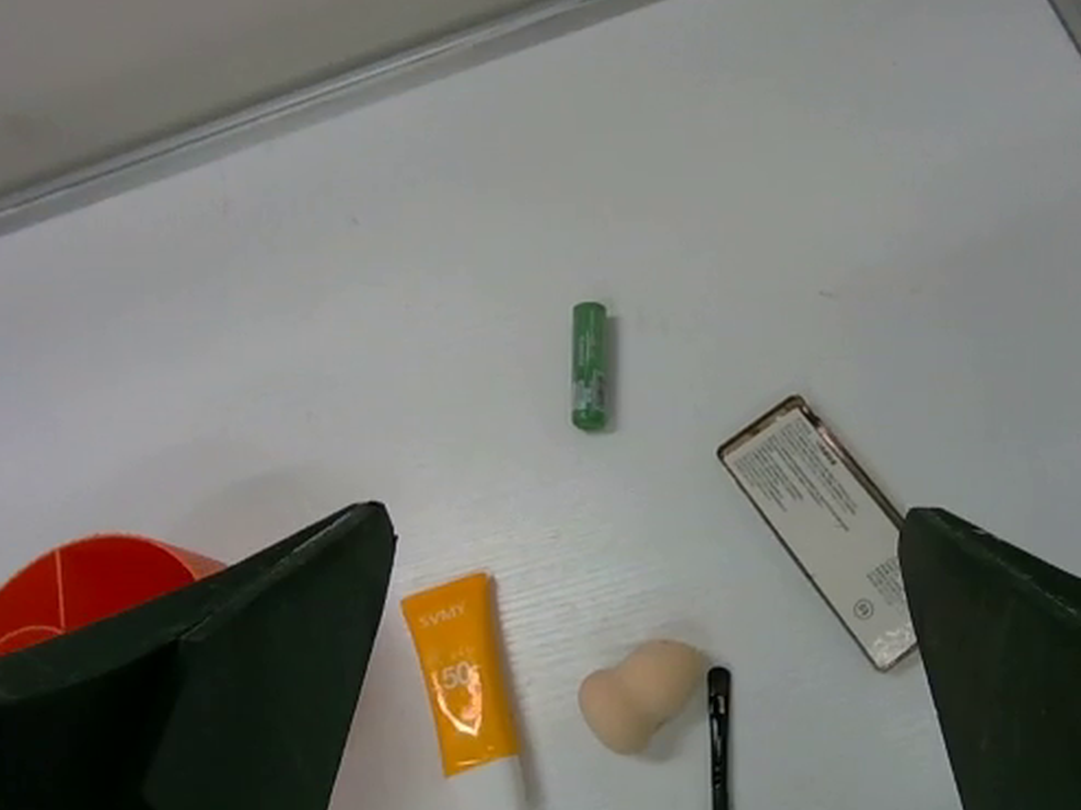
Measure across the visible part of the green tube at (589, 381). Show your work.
Actual size ≈ 7.0 cm
Opposite edges: (589, 303), (589, 430)
Apparent size = 430 - 303 = 127 px
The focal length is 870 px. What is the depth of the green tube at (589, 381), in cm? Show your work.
Distance from the camera = focal length * actual size / apparent size = 870 * 7.0 / 127 = 48.0 cm
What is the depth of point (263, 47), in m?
0.589
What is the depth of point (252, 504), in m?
0.483
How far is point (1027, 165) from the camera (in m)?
0.458
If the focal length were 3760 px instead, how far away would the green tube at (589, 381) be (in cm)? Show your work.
Distance from the camera = focal length * actual size / apparent size = 3760 * 7.0 / 127 = 207.2 cm
